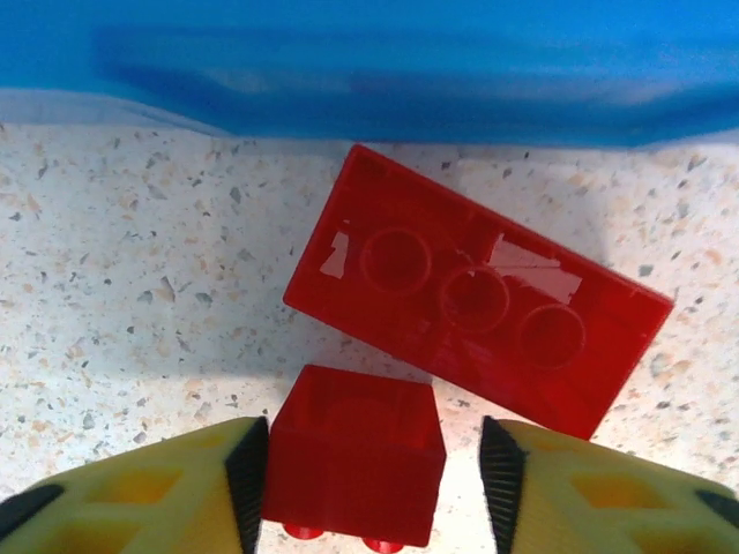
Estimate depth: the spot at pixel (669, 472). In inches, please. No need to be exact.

Approx. 3 inches

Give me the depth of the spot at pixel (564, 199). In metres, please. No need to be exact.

Approx. 0.10 metres

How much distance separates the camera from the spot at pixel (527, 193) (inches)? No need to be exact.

Approx. 4 inches

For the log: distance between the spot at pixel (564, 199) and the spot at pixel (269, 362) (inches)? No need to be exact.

Approx. 3 inches

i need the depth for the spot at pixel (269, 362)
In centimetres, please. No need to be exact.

Approx. 11 centimetres

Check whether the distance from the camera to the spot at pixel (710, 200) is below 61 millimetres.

Nope

